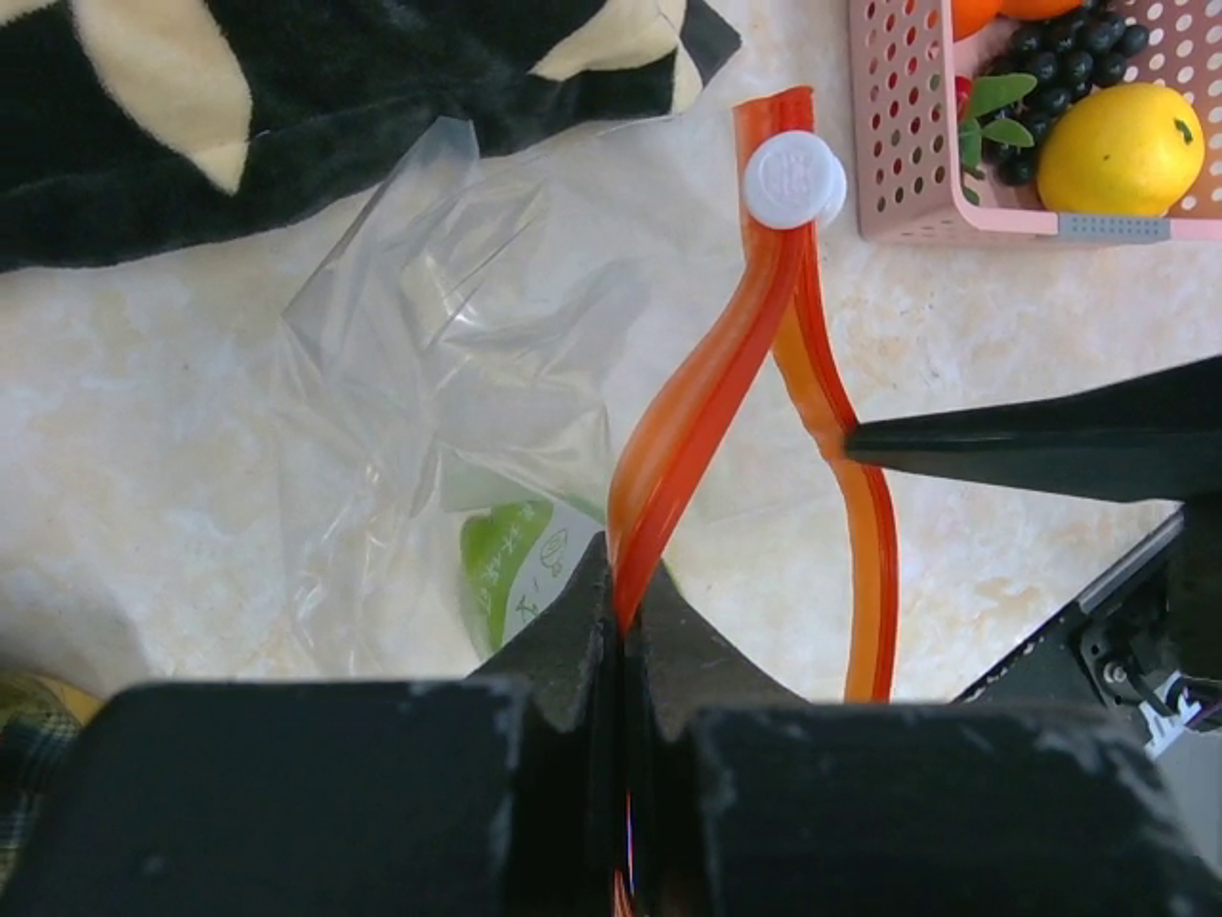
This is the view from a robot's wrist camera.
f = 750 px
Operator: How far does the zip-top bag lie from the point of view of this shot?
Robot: It's about 352 millimetres away.
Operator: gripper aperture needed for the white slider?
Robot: My estimate is 16 millimetres.
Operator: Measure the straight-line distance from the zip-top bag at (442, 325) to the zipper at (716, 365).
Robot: Straight line: 259 millimetres.
